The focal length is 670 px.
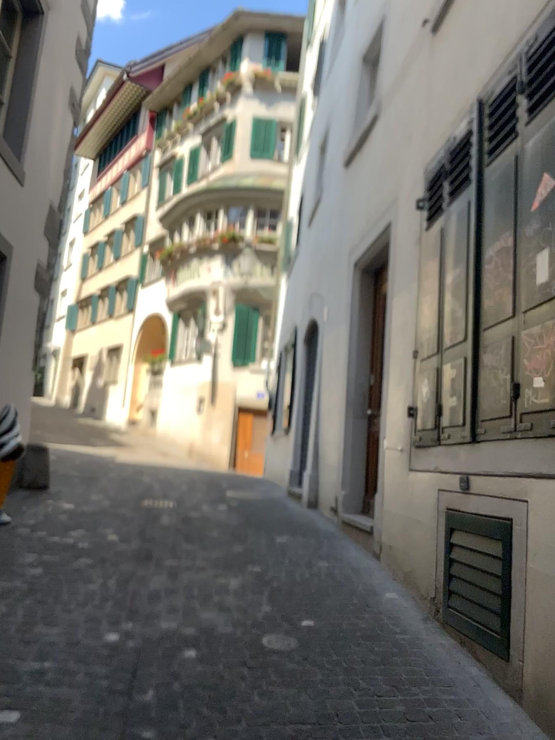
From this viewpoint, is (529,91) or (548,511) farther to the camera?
(529,91)

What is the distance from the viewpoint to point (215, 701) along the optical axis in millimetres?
2785

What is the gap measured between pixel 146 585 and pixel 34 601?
2.34ft

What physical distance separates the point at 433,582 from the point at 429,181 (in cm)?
268

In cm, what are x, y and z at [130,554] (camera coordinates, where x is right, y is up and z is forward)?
(-105, -133, 483)

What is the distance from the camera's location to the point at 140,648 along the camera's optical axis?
3262 mm

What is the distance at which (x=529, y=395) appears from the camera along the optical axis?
9.82ft

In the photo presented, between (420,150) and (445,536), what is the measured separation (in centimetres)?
281

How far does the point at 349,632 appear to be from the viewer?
142 inches

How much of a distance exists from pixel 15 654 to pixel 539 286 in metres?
2.88

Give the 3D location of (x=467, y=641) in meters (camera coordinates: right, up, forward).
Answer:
(0.97, -1.39, 3.42)

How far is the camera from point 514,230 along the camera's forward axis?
325 centimetres

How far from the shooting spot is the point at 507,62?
3.58 m

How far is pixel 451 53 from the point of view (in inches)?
176

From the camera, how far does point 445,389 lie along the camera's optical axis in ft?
13.3

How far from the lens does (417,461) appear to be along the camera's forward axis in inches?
176

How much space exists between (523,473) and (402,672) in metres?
1.08

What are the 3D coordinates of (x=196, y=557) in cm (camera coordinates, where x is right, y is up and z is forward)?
(-59, -137, 489)

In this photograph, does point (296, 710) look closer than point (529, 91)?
Yes

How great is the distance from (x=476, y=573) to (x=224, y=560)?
203cm
